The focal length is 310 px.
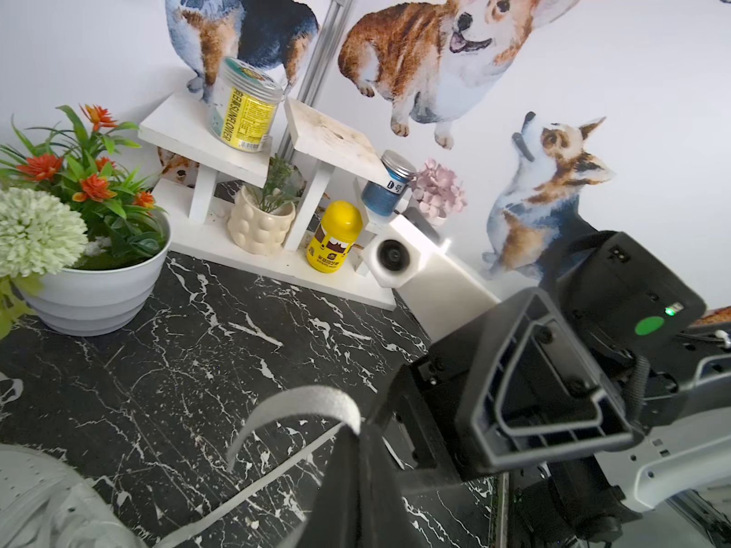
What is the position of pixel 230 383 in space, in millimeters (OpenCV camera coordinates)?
(-165, 125, 373)

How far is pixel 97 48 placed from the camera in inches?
14.18

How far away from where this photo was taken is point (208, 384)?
36.0cm

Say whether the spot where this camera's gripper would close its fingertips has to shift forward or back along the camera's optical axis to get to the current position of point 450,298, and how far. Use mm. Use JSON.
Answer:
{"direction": "forward", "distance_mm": 85}

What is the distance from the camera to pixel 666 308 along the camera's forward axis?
200mm

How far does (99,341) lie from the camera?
1.085 feet

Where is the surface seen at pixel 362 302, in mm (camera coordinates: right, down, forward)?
(-6, 51, 614)

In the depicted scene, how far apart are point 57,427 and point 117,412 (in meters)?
0.04

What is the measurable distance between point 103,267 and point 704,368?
563mm

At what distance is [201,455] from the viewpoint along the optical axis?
31.2 centimetres

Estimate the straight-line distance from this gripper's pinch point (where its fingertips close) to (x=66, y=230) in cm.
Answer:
27.1

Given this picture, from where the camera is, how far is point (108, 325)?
0.33 metres

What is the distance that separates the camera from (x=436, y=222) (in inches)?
19.26

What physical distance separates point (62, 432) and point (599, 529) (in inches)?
23.41

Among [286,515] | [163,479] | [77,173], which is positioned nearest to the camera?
[77,173]

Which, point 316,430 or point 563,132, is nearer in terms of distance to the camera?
point 316,430

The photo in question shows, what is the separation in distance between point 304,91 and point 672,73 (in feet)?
2.16

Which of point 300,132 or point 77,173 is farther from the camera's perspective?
point 300,132

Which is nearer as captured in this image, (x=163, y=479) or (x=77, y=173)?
(x=77, y=173)

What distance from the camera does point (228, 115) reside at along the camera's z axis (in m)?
0.40

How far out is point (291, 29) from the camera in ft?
1.87

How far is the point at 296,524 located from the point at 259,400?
0.13m

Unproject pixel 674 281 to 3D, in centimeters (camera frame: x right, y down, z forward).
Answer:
(19.7, 0.4, 19.8)

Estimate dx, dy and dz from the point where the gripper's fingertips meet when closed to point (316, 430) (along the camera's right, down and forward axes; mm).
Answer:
(-61, 136, 294)

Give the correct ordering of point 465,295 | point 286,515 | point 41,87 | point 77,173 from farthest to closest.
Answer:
point 41,87, point 286,515, point 77,173, point 465,295

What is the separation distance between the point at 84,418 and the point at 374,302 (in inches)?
17.55

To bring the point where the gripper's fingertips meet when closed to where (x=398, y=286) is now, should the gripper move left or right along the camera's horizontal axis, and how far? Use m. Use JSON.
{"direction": "right", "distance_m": 0.021}
